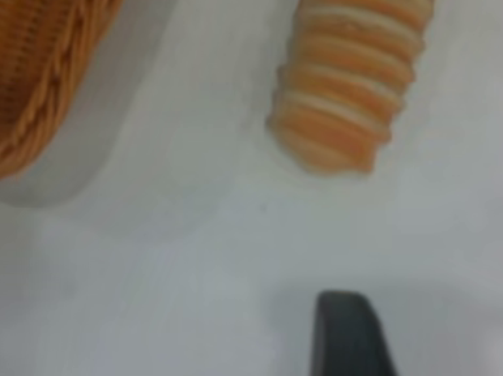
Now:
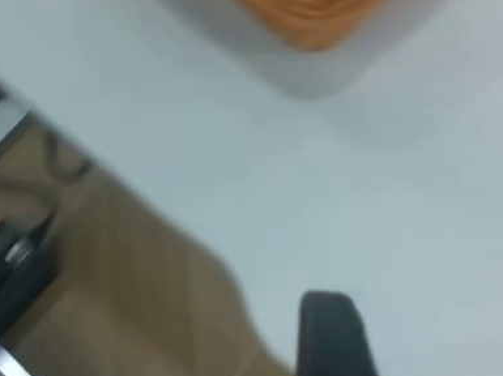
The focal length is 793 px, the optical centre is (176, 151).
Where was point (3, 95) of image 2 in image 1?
out of view
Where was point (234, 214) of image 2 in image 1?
out of view
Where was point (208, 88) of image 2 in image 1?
out of view
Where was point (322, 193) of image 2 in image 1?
[95, 312]
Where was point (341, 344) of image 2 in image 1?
on the gripper
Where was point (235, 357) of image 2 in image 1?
out of view
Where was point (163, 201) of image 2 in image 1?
out of view
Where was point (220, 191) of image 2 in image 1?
out of view
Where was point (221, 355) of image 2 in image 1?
out of view
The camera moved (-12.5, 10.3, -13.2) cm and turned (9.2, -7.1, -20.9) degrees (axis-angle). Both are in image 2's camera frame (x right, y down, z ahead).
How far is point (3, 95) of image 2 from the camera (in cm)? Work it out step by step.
Match in image 1: out of view, so can't triangulate
Depth ≈ 56.1 cm
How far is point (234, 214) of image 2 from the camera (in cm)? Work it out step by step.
Match in image 1: out of view, so can't triangulate
Depth ≈ 51.4 cm
